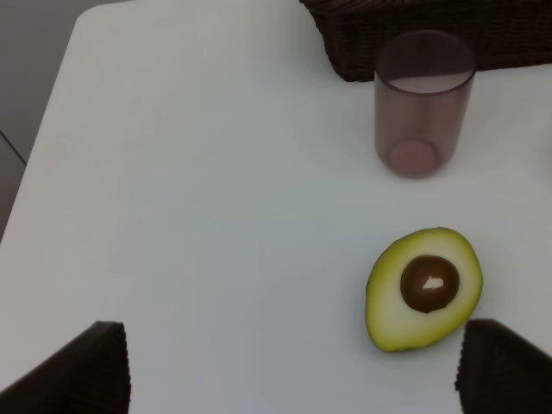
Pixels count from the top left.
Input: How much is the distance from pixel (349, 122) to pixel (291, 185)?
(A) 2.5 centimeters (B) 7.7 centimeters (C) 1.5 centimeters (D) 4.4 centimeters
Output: B
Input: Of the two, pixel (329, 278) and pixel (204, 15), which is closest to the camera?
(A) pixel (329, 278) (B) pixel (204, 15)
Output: A
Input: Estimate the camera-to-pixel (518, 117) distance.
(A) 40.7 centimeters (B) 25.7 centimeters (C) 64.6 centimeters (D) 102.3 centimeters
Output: A
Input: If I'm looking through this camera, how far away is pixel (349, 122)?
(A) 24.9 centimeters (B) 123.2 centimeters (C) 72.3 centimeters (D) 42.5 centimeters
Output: D
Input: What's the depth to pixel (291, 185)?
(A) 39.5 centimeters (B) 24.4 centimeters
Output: A
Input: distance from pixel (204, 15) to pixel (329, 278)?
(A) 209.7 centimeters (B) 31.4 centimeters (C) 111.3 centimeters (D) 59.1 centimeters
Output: B
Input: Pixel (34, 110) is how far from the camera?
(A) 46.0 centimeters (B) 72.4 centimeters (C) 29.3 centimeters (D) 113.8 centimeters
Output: B
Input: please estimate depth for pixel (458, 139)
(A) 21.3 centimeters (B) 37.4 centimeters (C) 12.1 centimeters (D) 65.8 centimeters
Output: B
